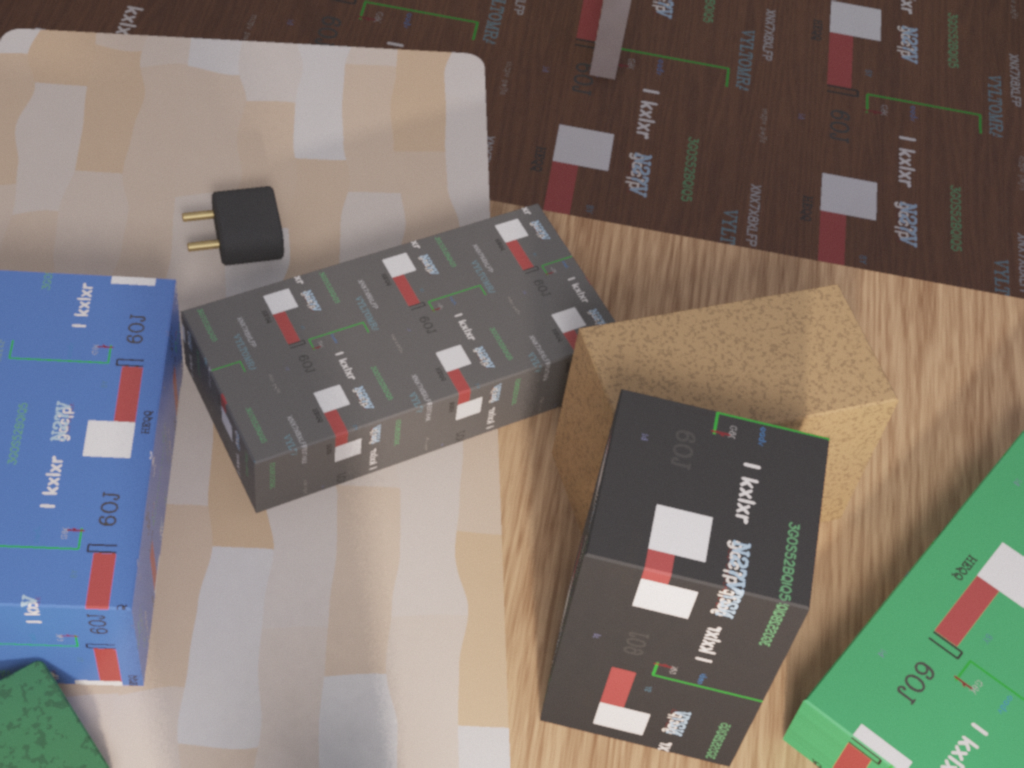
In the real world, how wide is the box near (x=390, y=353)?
Looks like 9.5 centimetres.
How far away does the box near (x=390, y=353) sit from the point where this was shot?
Close to 72.2 centimetres.
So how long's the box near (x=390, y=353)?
I'd say 17.9 centimetres.
